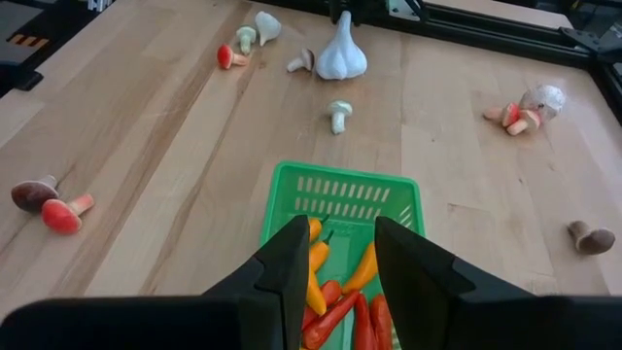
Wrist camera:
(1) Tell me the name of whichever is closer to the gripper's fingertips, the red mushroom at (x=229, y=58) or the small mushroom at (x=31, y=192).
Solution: the small mushroom
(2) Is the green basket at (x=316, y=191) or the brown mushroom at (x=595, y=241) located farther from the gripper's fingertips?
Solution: the brown mushroom
